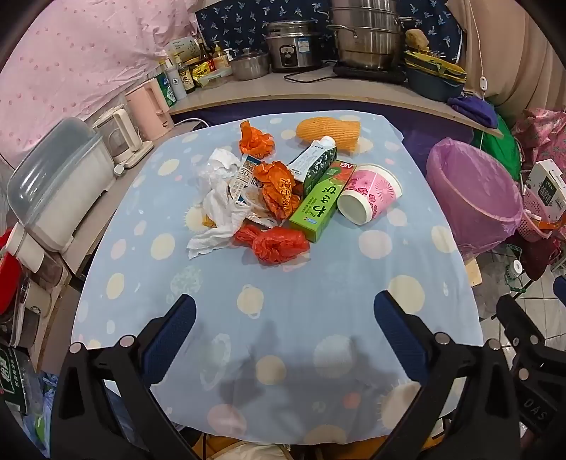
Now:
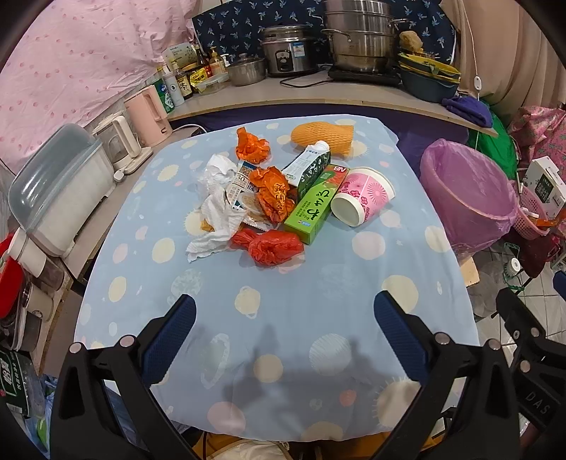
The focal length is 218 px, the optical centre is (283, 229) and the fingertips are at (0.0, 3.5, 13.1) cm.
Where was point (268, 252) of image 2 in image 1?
[273, 250]
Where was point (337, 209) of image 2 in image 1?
[343, 206]
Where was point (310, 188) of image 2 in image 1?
[316, 184]
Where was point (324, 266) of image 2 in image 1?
[329, 265]
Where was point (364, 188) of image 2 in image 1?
[372, 185]
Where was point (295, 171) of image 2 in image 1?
[301, 166]
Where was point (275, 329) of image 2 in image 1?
[276, 328]
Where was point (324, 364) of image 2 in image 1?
[328, 366]
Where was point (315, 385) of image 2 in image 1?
[318, 388]
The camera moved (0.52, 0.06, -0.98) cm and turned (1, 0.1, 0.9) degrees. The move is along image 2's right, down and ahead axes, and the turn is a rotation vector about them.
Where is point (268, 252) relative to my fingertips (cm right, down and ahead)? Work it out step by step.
In image 1: (273, 250)
Lens distortion: small
Without the rotation = (273, 250) rotated by (-1, -0.1, -0.9) degrees = (273, 254)
Shift in x = 273 − 268 = 5 px, too small to triangulate
Depth by eye ≈ 26.9 cm
Right of the camera = (x − centre x) × depth / focal length = (268 − 283) × 26.9 / 218 = -1.9 cm
Down from the camera = (y − centre y) × depth / focal length = (252 − 229) × 26.9 / 218 = 2.8 cm
Offset = (right, down, depth) − fingertips = (-1.9, 2.8, 26.9) − (0.0, 3.5, 13.1) = (-1.9, -0.7, 13.8) cm
Between the fingers? no
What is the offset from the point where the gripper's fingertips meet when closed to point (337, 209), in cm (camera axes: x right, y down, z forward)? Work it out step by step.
In image 1: (343, 206)
Lens distortion: small
Without the rotation = (343, 206) rotated by (-1, -0.1, -0.9) degrees = (342, 209)
Shift in x = 342 − 337 = 5 px, too small to triangulate
Depth by eye ≈ 30.2 cm
Right of the camera ≈ 7.7 cm
Down from the camera ≈ -2.9 cm
Offset = (right, down, depth) − fingertips = (7.7, -2.9, 30.2) − (0.0, 3.5, 13.1) = (7.7, -6.4, 17.1) cm
Between the fingers? no
